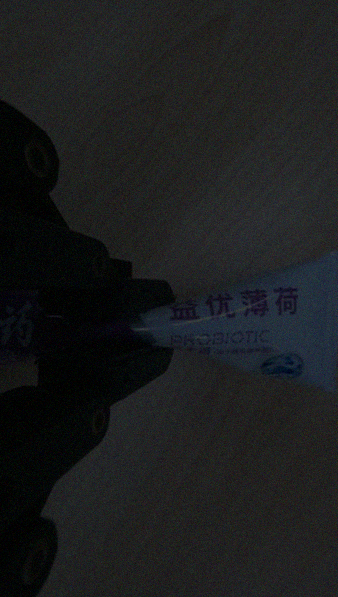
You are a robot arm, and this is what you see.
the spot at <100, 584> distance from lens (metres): 0.13
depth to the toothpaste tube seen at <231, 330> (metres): 0.08
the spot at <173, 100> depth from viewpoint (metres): 0.15
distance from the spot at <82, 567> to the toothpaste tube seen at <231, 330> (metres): 0.13
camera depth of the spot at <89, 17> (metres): 0.14
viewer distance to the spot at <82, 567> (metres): 0.13
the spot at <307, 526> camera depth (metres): 0.15
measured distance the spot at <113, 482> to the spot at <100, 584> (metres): 0.04
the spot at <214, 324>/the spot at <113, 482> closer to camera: spot at <214, 324>
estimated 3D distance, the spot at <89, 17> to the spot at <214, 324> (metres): 0.16
